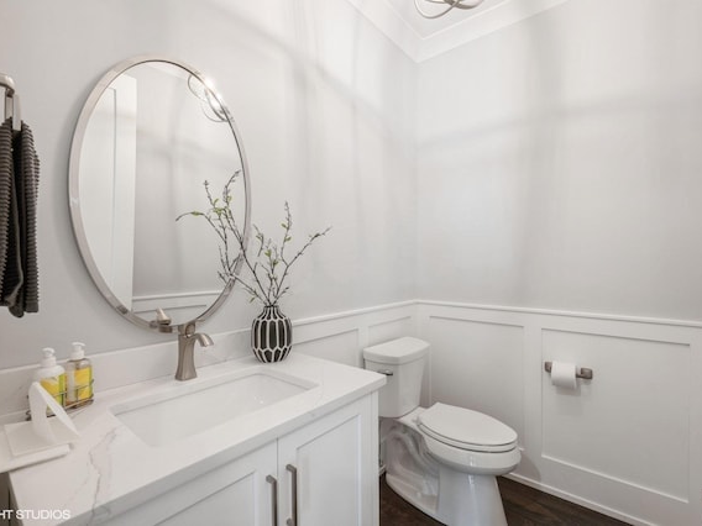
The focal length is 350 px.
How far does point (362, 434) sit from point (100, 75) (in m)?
1.36

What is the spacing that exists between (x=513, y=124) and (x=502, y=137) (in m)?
0.09

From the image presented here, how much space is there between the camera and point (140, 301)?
1.14 metres

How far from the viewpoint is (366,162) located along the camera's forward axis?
2012 mm

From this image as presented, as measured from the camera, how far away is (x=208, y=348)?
50.8 inches

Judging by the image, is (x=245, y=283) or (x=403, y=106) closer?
(x=245, y=283)

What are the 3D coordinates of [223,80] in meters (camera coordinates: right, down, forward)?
(-0.49, -0.70, 1.37)

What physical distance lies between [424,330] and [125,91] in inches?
78.6

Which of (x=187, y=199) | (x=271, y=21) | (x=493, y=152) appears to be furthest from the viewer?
(x=493, y=152)

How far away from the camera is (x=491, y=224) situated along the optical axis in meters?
2.06

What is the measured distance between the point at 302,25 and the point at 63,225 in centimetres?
133

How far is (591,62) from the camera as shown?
1.73 m

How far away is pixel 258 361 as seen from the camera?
1356mm

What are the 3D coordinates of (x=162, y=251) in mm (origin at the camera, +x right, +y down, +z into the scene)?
(-641, -40, 1214)

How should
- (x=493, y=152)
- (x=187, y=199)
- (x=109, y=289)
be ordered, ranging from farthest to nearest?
1. (x=493, y=152)
2. (x=187, y=199)
3. (x=109, y=289)

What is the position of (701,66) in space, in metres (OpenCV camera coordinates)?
(1.52, -0.85, 1.45)

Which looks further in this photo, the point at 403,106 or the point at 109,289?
the point at 403,106

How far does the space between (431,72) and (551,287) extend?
159 centimetres

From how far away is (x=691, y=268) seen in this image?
148 cm

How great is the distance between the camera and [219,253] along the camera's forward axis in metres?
1.35

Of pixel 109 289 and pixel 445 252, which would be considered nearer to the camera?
pixel 109 289

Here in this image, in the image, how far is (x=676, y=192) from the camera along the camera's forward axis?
1.51 meters

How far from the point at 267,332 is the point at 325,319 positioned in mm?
437
